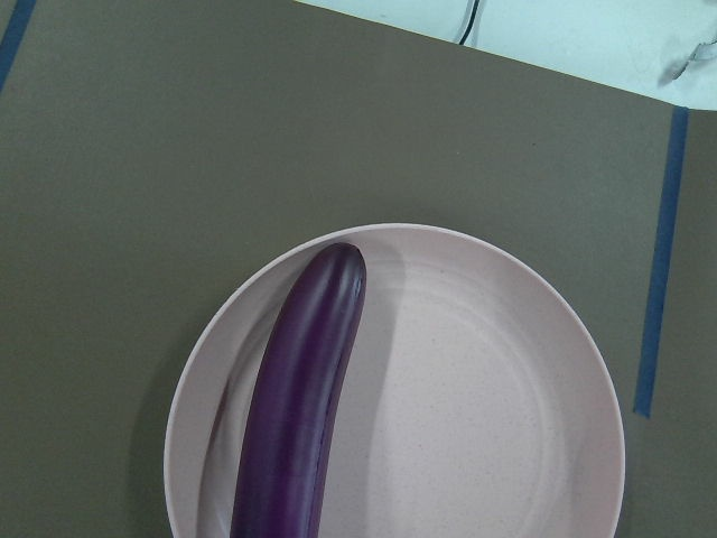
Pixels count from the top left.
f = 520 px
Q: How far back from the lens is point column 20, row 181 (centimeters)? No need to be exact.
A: It's roughly 29 centimeters from the lens.
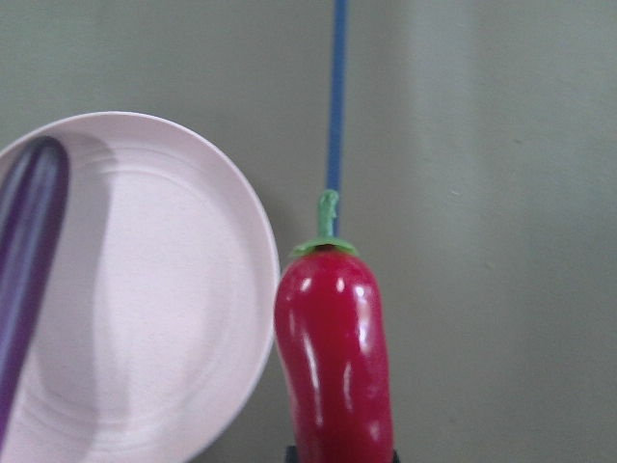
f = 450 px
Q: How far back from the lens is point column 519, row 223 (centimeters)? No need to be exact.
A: It's roughly 27 centimeters from the lens.
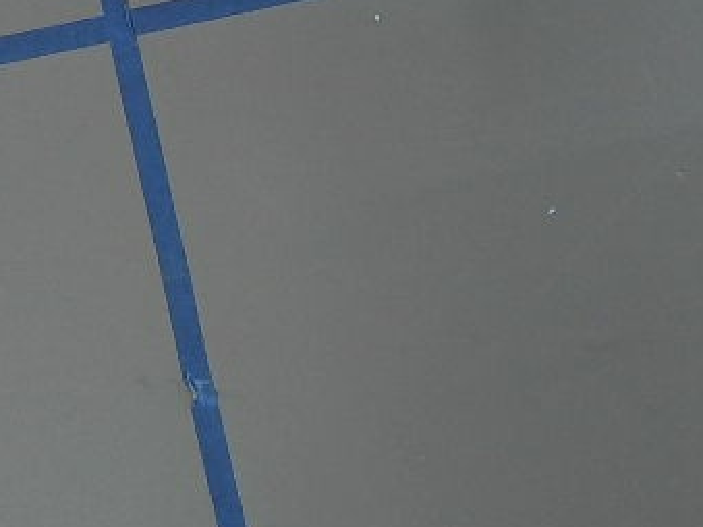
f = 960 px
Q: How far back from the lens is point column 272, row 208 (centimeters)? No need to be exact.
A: It's roughly 35 centimeters from the lens.
